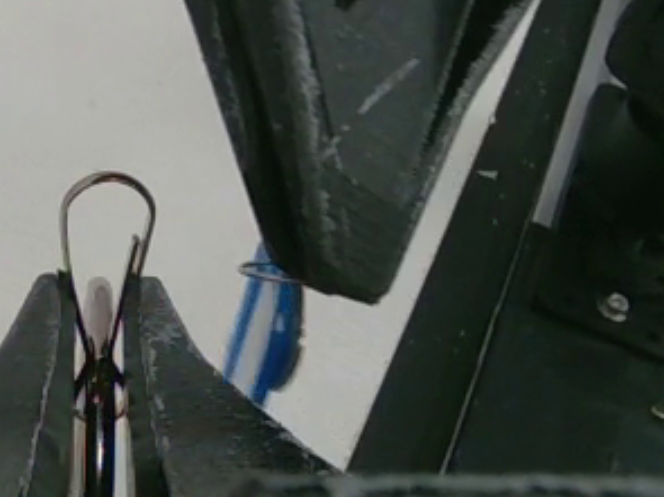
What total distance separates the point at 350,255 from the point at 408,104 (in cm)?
2.1

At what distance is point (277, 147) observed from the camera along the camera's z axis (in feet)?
0.390

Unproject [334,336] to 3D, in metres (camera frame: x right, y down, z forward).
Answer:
(-0.001, 0.040, 0.464)

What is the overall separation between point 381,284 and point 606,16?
24.56 inches

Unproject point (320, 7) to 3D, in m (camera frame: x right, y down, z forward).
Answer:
(-0.001, -0.029, 0.118)

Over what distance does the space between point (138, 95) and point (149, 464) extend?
1.583 feet

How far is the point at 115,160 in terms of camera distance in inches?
19.74

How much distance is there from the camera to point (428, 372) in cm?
47.0

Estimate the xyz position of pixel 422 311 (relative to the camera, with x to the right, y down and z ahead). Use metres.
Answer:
(0.041, 0.030, 0.492)

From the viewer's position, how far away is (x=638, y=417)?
1.571 feet

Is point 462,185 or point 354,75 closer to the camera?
point 354,75

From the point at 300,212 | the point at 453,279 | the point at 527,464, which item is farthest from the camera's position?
the point at 453,279

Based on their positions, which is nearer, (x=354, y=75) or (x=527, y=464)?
(x=354, y=75)

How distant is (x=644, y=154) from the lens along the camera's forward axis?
1.722 ft

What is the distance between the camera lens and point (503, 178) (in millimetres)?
571

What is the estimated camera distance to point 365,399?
445mm

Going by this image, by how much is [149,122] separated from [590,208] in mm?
240

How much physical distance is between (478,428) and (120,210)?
0.637 feet

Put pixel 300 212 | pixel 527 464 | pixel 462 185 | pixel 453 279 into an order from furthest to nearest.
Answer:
pixel 462 185 → pixel 453 279 → pixel 527 464 → pixel 300 212

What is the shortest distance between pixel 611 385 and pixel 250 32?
40.6cm

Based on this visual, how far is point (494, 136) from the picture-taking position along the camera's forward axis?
0.596 metres

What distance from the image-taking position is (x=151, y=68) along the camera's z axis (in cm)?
55.8
